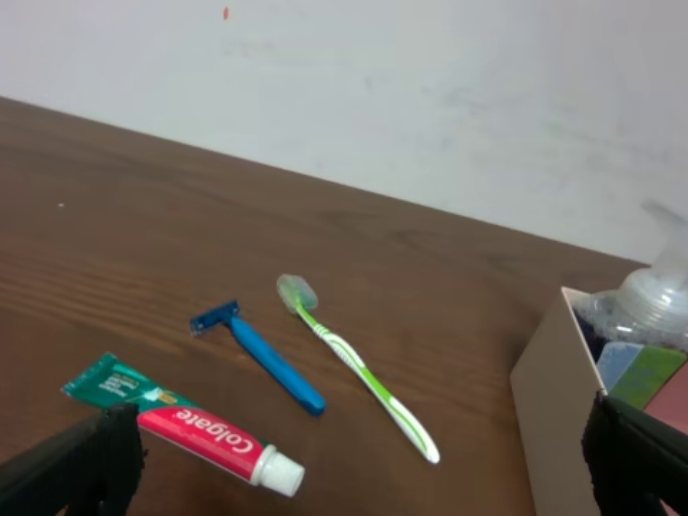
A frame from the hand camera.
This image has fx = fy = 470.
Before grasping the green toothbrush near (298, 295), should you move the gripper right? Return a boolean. false
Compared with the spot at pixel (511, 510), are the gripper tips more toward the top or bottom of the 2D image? The gripper tips are nearer the top of the 2D image than the spot at pixel (511, 510).
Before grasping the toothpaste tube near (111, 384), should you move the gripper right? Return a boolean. false
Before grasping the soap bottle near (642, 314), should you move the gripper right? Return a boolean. true
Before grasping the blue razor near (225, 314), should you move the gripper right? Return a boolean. false
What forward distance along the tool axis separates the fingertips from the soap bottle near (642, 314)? Roughly 0.171 m ahead of the tips.
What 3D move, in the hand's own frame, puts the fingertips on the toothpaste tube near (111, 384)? Shift 0.144 m to the left, 0.115 m down and 0.142 m forward.
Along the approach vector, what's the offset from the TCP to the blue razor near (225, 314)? Close to 0.222 m.
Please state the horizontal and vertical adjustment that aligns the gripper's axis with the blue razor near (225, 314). To center the blue razor near (225, 314) on the tool axis, the gripper moves 0.096 m to the left and 0.117 m down.
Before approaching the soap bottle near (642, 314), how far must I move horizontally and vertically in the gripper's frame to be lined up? Aligning the claw with the soap bottle near (642, 314) in the gripper frame takes 0.178 m to the right and 0.084 m down.
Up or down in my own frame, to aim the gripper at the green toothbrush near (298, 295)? Move the gripper down.
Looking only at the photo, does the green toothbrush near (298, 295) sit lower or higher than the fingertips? In the photo, the green toothbrush near (298, 295) appears higher than the fingertips.
